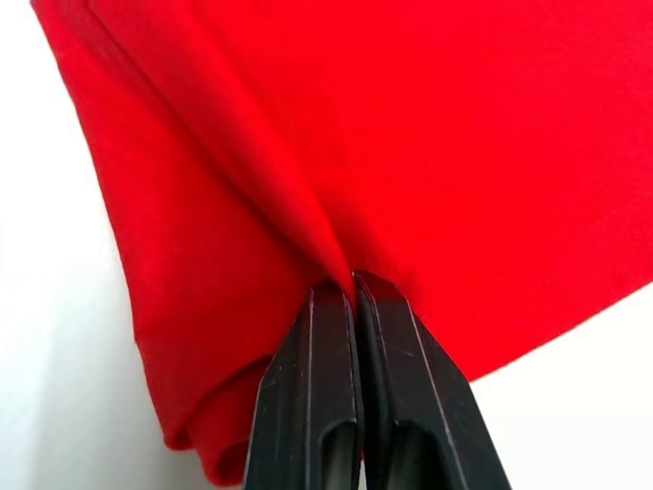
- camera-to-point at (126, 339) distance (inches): 3.7
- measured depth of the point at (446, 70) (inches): 4.6
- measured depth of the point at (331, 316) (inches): 2.8
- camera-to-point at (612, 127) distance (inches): 4.8
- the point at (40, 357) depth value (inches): 3.8
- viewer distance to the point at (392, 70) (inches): 4.5
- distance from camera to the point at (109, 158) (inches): 4.1
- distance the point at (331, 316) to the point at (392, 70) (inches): 3.1
